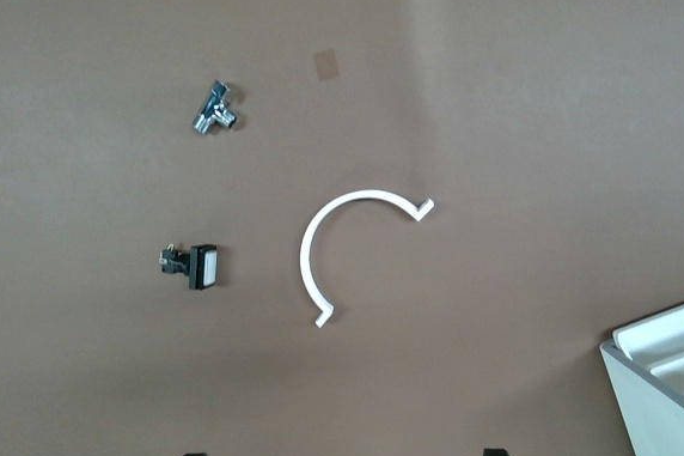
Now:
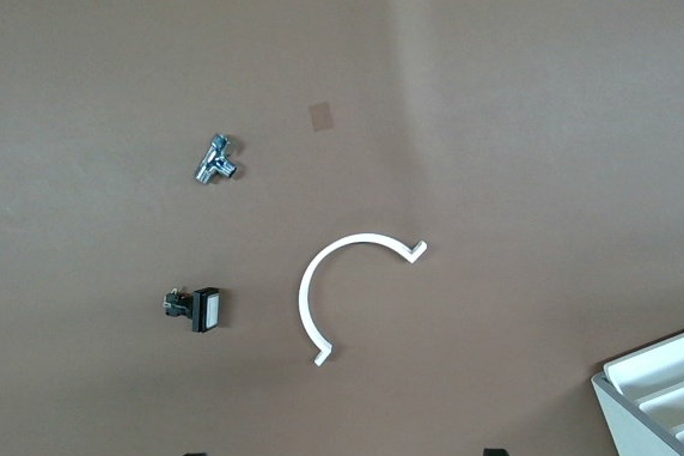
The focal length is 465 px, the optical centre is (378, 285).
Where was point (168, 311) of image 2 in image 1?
[164, 268]
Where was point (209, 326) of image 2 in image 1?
[207, 283]
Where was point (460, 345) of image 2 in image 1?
[466, 308]
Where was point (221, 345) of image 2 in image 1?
[220, 303]
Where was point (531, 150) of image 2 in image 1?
[545, 104]
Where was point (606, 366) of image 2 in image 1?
[616, 333]
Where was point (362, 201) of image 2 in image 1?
[368, 156]
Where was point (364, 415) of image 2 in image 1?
[365, 380]
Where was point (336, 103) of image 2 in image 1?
[342, 50]
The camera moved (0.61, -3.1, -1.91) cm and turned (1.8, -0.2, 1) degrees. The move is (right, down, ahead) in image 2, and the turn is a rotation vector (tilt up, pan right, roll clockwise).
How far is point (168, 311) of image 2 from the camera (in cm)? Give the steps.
In image 1: (164, 268)
Lens distortion: small
Corrected for the turn = (164, 268) rotated by (-1.8, 0.2, -1) degrees = (166, 286)
Shift in y = 286 - 311 = -25 px
Pixels from centre = 286 - 285 = 1 px
Depth = (focal length * move down - pixels from centre * move ahead) / shift = (465 * (-3.1) - 1 * (-1.91)) / (-25) = (-1441.5 - (-1.91)) / (-25) = -1439.59 / (-25) = 57.6 cm
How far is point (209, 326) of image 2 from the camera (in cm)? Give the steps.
In image 1: (207, 283)
Lens distortion: small
Corrected for the turn = (207, 283) rotated by (-1.8, 0.2, -1) degrees = (209, 301)
Shift in y = 301 - 326 = -25 px
Pixels from centre = 301 - 285 = 16 px
Depth = (focal length * move down - pixels from centre * move ahead) / shift = (465 * (-3.1) - 16 * (-1.91)) / (-25) = (-1441.5 - (-30.56)) / (-25) = -1410.94 / (-25) = 56.4 cm
